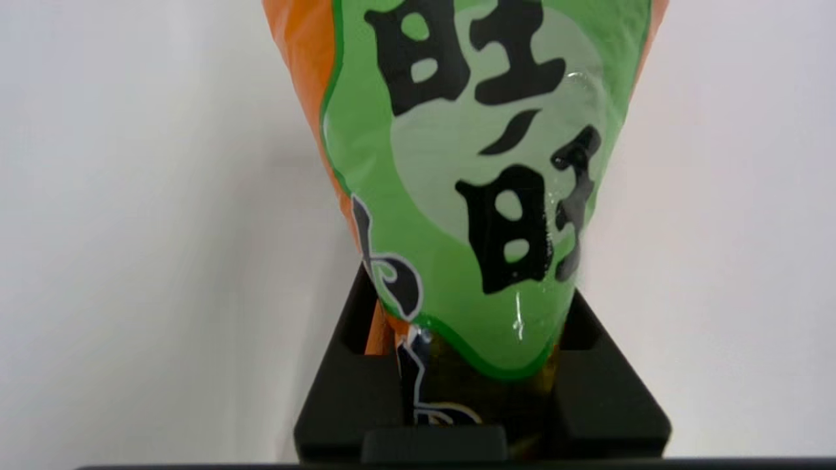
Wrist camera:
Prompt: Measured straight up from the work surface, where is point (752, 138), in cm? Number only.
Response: 0.0

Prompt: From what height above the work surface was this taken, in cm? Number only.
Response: 15.3

